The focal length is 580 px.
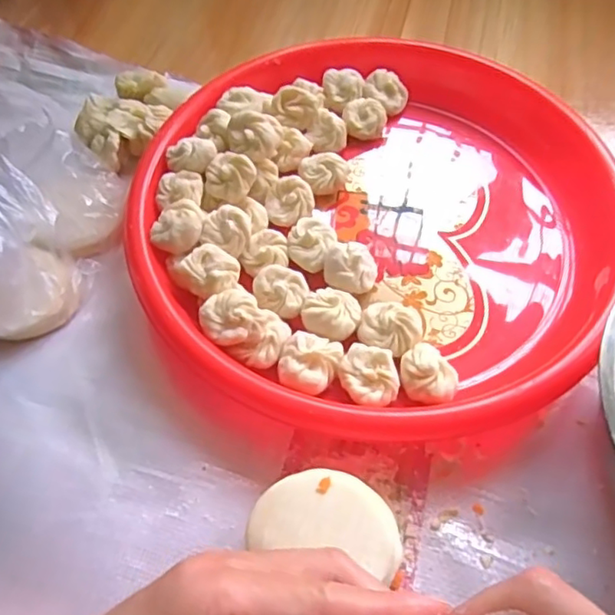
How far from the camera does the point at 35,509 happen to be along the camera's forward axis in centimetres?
28.9

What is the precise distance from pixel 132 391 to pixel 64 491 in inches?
2.40

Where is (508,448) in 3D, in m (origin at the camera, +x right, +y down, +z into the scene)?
(0.106, 0.074, 0.307)

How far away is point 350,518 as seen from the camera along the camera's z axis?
10.12 inches

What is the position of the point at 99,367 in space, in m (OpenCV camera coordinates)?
(-0.119, 0.034, 0.334)

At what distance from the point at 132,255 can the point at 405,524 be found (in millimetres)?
207

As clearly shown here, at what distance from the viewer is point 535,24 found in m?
0.505

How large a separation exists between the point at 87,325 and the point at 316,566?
0.209 metres

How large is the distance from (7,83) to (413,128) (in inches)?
12.43

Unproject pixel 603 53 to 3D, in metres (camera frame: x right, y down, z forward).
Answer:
(0.246, -0.211, 0.485)

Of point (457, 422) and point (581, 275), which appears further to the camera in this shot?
point (581, 275)

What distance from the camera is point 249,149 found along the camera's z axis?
36.9cm

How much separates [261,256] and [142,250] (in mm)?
69

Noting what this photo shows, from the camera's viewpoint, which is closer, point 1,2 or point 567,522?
point 567,522

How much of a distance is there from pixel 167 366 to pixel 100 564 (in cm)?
10.6

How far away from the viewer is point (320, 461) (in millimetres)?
305

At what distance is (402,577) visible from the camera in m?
0.274

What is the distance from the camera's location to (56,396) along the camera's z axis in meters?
0.323

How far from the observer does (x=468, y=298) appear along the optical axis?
353 mm

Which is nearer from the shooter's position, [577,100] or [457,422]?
[457,422]

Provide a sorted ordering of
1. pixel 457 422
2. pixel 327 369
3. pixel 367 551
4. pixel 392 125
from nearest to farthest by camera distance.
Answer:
pixel 367 551, pixel 457 422, pixel 327 369, pixel 392 125

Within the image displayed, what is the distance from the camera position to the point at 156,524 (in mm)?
285

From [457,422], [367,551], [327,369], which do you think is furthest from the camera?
[327,369]
